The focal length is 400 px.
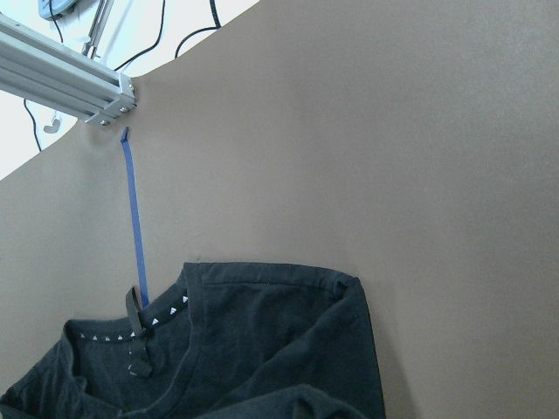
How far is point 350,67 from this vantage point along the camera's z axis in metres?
0.321

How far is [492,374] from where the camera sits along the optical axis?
0.784ft

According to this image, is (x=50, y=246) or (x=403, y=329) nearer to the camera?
(x=403, y=329)

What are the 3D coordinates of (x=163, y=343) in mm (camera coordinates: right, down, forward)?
(-108, 125, 373)

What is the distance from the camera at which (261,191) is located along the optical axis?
346 mm

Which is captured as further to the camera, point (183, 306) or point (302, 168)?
point (183, 306)

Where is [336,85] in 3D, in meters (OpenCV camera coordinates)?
(0.045, -0.098, 0.325)

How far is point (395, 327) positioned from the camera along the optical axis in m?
0.272

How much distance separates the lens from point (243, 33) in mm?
385

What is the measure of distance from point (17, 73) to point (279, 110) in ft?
0.778

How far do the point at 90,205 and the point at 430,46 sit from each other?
389mm

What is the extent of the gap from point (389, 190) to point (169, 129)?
24.1 cm

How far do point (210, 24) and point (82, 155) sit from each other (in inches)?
9.82

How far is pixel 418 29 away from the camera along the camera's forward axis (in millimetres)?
297

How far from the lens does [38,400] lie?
0.454 m

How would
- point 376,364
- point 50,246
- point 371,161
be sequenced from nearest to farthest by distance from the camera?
point 376,364 < point 371,161 < point 50,246

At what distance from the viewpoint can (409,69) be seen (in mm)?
296

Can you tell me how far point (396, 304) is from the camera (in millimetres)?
274

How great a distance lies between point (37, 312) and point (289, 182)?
0.373m

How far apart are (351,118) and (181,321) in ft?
0.757

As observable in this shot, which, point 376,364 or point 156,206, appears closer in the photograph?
point 376,364

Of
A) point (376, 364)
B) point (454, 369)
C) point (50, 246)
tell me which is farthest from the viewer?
point (50, 246)

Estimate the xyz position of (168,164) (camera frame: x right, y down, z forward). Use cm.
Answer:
(-11.4, -4.4, 41.0)
